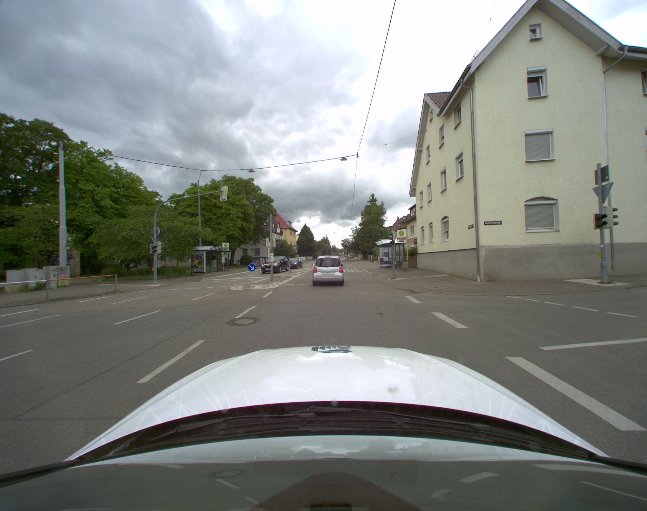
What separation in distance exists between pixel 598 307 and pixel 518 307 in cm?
176

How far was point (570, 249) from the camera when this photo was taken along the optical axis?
10754mm

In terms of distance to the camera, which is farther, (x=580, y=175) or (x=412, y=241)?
(x=412, y=241)

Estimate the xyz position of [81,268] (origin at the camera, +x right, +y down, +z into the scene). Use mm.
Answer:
(-28170, 1674, 27653)

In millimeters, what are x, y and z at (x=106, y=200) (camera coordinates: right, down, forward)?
(-23756, -5607, 25944)

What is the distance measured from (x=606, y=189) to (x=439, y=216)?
24.2ft

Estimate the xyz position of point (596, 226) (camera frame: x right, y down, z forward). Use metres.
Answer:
(10.50, -1.08, 9.48)

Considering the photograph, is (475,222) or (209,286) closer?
(475,222)

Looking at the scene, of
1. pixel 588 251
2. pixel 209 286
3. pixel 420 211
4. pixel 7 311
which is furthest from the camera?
pixel 420 211

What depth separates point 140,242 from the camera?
18.1m

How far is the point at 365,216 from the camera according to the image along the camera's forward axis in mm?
57533

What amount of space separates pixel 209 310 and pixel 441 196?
49.5 feet

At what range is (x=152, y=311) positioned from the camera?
7.59 meters

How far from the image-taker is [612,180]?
10858 mm

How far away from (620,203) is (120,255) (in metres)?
29.3

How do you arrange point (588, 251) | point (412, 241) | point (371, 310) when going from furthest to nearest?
point (412, 241) → point (588, 251) → point (371, 310)

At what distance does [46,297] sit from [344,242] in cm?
5141

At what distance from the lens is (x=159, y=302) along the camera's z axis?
9178 mm

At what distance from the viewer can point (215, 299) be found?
9.18m

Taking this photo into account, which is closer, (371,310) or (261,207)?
(371,310)

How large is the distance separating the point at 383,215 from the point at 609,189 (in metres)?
45.5

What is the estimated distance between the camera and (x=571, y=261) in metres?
10.8

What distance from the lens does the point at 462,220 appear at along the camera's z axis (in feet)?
42.7
